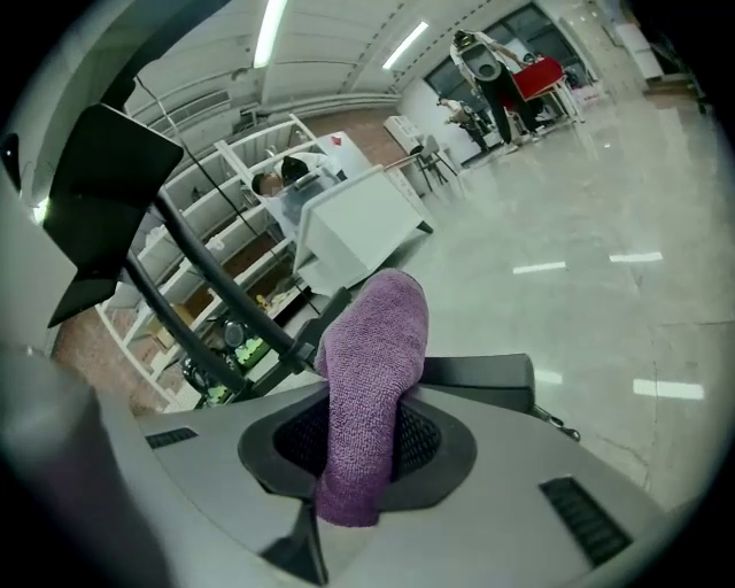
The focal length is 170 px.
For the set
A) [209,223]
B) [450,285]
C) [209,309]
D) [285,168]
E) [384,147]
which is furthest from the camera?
[384,147]

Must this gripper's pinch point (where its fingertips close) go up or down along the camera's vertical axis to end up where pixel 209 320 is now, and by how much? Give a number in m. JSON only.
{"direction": "down", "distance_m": 0.135}

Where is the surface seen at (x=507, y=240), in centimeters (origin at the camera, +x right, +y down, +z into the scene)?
(37.1, -14.5, 36.3)

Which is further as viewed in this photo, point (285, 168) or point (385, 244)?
point (285, 168)

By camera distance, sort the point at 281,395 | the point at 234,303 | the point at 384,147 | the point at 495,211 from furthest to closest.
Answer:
the point at 384,147 → the point at 495,211 → the point at 234,303 → the point at 281,395

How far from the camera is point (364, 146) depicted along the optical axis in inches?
109.56

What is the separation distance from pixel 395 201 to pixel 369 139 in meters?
3.480

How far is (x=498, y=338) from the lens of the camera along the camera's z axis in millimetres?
213

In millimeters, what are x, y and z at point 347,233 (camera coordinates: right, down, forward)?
(-60, -234, 621)

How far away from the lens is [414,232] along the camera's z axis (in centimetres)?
103.1

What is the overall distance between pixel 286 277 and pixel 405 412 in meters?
2.303

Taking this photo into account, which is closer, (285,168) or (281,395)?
(281,395)

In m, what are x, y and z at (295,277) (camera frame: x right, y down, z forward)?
(-0.826, -0.236, 2.033)

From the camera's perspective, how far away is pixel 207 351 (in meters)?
0.341

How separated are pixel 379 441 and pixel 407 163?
3454mm

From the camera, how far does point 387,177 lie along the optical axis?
2.458 feet

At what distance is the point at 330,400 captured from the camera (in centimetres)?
8.3

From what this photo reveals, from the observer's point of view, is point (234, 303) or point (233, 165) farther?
point (233, 165)

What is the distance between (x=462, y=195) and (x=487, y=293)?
3.725 feet

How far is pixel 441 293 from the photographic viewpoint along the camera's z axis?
1.297 ft

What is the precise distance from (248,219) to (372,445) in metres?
1.878

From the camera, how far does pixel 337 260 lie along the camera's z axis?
0.748 meters

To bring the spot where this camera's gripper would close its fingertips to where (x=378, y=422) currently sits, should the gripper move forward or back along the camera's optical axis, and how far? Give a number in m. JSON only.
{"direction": "back", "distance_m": 0.033}

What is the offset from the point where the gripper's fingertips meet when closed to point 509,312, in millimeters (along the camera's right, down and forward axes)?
(240, -27, 123)

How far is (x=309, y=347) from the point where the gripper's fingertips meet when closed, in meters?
0.238

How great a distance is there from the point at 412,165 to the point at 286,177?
2.722m

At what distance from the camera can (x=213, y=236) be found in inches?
65.42
